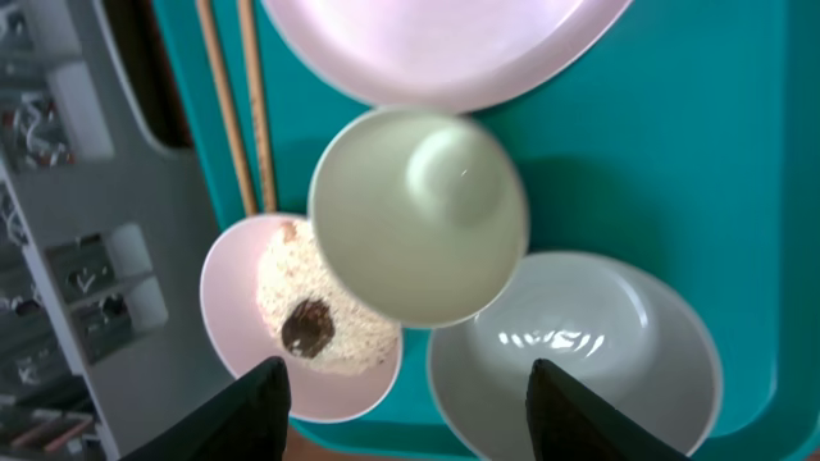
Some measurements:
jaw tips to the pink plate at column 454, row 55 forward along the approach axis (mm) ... 145
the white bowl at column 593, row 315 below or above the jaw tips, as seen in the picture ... above
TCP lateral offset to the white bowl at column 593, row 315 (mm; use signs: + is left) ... -96
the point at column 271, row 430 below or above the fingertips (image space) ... below
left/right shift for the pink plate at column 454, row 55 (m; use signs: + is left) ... -0.022
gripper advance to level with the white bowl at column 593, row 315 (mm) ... 105
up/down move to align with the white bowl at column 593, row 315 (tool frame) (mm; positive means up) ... -59
